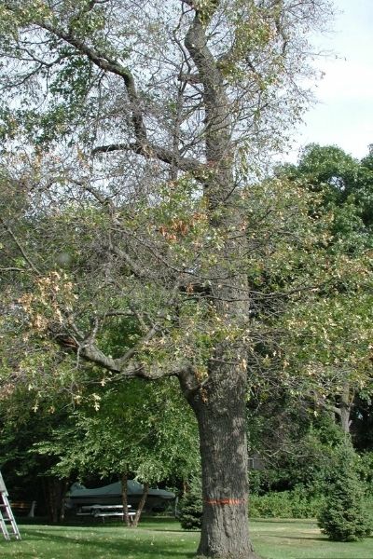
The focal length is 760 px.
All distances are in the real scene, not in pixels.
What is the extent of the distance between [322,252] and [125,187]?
3.80 metres

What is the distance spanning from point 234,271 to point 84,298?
2.43 m

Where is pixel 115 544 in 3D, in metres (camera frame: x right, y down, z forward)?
(-1.52, 5.66, 16.31)

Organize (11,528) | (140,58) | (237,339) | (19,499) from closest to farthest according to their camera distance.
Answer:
1. (237,339)
2. (140,58)
3. (11,528)
4. (19,499)

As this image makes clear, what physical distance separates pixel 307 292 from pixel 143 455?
14.7 m

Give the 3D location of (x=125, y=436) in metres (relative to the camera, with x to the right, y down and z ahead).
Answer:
(-1.91, 4.91, 23.89)

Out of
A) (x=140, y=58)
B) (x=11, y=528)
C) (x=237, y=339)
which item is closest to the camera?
(x=237, y=339)

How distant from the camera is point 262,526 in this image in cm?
2459

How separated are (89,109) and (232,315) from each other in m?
4.71

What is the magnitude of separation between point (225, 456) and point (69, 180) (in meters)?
5.38

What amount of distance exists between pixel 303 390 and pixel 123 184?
447 centimetres

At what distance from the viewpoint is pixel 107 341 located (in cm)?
1667

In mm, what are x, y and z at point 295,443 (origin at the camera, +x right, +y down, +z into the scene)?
(4292, 6466, 30203)

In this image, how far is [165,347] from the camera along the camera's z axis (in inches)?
428

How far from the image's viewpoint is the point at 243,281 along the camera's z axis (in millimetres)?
12703

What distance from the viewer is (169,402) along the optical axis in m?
17.5

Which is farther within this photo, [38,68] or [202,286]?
[38,68]

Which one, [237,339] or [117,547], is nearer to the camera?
[237,339]

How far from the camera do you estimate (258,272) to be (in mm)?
12109

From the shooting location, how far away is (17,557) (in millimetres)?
13750

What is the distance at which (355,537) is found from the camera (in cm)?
2008

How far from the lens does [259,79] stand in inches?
501

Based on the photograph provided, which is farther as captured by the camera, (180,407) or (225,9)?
(180,407)
